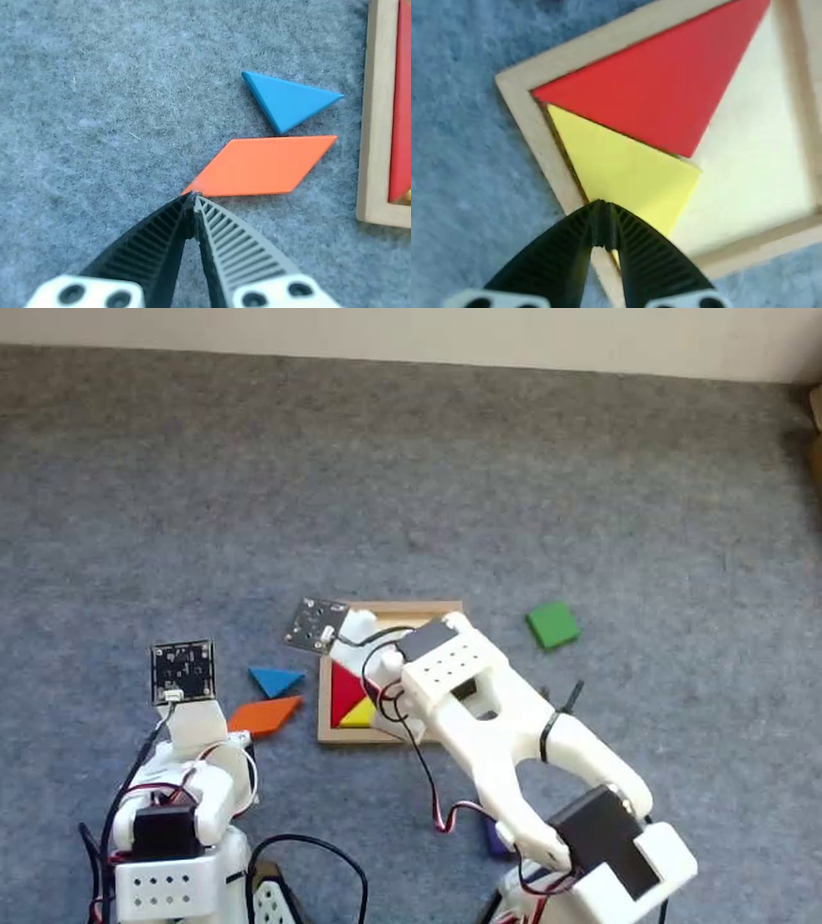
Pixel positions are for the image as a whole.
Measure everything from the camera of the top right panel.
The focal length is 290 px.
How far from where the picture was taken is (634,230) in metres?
0.103

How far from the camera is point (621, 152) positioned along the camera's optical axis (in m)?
0.113

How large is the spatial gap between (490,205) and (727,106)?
0.111 m

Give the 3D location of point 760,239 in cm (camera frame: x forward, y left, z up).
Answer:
(13.5, -6.3, -4.0)

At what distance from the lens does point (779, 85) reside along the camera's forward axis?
116 millimetres

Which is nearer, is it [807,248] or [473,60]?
[473,60]

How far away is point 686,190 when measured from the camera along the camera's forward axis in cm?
11.6

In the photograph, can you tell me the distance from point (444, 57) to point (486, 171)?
0.156ft

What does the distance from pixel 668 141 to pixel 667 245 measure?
0.130ft

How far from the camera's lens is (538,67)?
105mm

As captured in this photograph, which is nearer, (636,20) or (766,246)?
(636,20)

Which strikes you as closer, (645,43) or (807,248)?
(645,43)

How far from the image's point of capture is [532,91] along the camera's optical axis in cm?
10.8

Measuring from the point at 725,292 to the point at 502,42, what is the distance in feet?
0.513

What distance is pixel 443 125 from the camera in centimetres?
11.8

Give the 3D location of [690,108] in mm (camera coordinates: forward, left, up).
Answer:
(110, -25, 17)

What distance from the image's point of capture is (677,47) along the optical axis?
103mm

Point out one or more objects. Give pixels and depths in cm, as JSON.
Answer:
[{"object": "red triangle", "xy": [668, 83], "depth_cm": 10.7}, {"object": "yellow triangle", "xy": [623, 170], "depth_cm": 11.5}]
